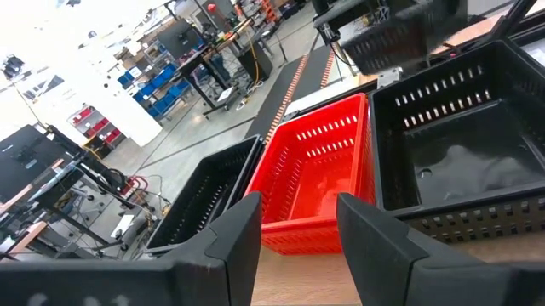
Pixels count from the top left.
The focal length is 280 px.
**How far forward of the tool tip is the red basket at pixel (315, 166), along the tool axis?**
Around 20.8 centimetres to go.

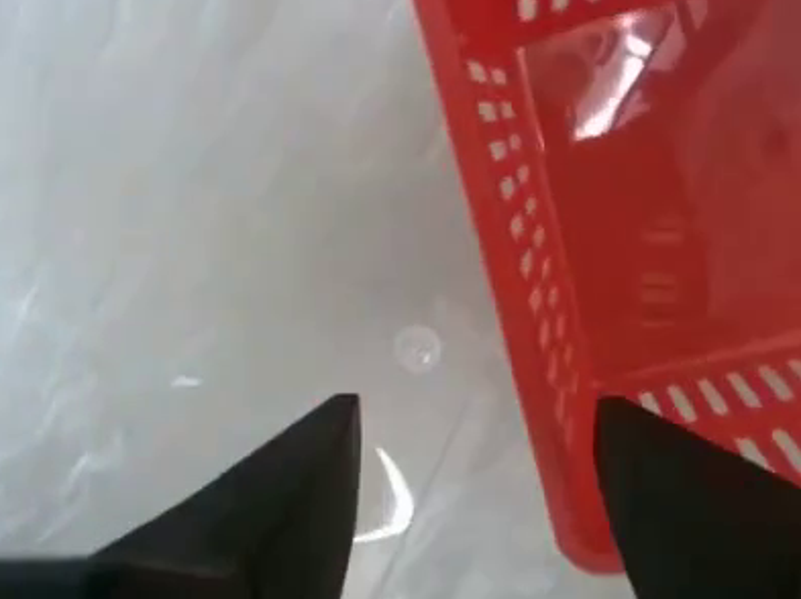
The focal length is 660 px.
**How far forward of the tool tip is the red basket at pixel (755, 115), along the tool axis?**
Around 5.3 centimetres to go.

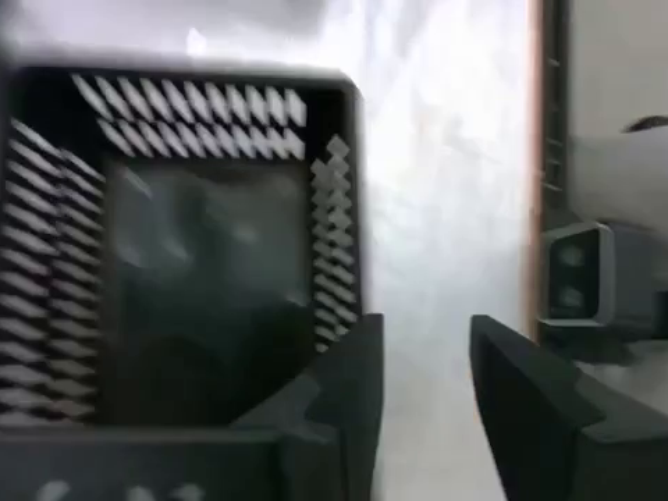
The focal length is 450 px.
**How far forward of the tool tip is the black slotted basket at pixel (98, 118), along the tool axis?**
Around 8.9 centimetres to go.

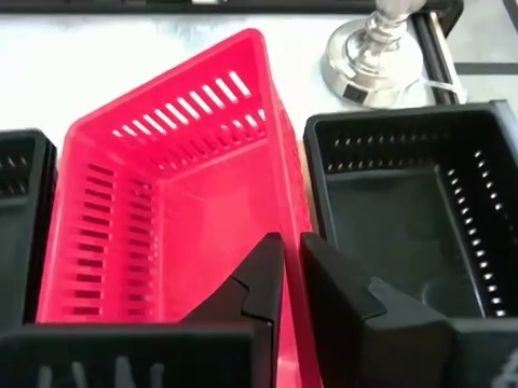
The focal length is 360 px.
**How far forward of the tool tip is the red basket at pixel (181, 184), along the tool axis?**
Around 11.6 centimetres to go.

